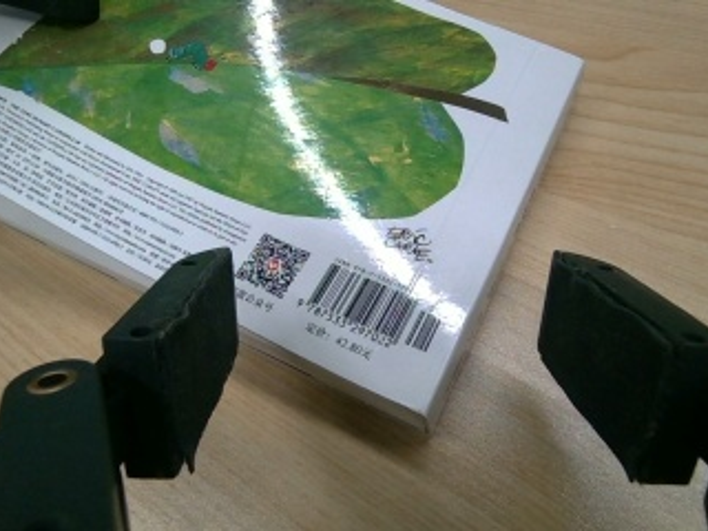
Prompt: How far back from the lens is the point at (636,509)? [cm] Number only.
Response: 9.7

Prompt: Is the camera more than 6.6 cm away from the green leaf art located at (279,122)? Reply YES or NO.
Response: YES

Prompt: Please report how much more distance separates the camera from the point at (3,60) than from the point at (450,355). [cm] Number only.
Response: 4.6

Prompt: which of the point at (540,211) and the point at (288,264) does the camera see from farther away
Response: point at (540,211)

Prompt: Tell me the distance from the viewpoint to the point at (521,494). [cm] Number only.
Response: 10.2

Prompt: Find out if the point at (89,461) is farther than 4 cm from the camera
Reply YES or NO.
Response: YES

